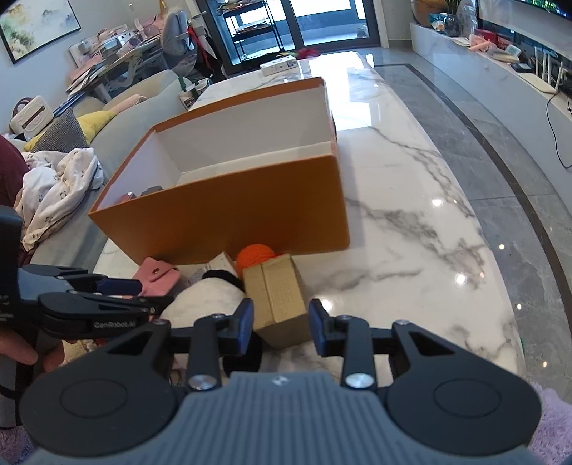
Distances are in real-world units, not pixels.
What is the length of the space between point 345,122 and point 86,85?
2018 millimetres

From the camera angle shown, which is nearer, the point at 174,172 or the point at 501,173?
the point at 174,172

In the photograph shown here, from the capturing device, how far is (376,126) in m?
0.421

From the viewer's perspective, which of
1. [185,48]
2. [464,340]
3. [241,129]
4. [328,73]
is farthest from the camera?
[185,48]

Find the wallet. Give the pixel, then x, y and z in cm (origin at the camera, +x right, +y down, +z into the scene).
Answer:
(157, 275), at (-14.6, 4.0, 28.6)

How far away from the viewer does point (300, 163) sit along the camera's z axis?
0.669ft

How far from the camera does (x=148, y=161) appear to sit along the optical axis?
1.290 feet

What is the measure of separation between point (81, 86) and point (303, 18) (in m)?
2.229

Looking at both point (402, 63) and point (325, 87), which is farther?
point (402, 63)

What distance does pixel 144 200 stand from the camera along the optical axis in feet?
0.802

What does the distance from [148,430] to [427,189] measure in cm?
35.9

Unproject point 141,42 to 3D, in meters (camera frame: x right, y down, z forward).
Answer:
(-1.193, -1.663, 1.543)

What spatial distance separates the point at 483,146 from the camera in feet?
2.908

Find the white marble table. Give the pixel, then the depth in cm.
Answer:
[411, 229], 27.9 cm

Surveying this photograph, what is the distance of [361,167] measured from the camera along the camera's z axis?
14.26 inches

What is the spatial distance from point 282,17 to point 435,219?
2870 millimetres

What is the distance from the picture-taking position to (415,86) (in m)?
1.364

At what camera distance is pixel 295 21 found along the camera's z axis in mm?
2058

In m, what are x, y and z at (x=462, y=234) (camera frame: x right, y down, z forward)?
(0.202, -0.007, 0.254)
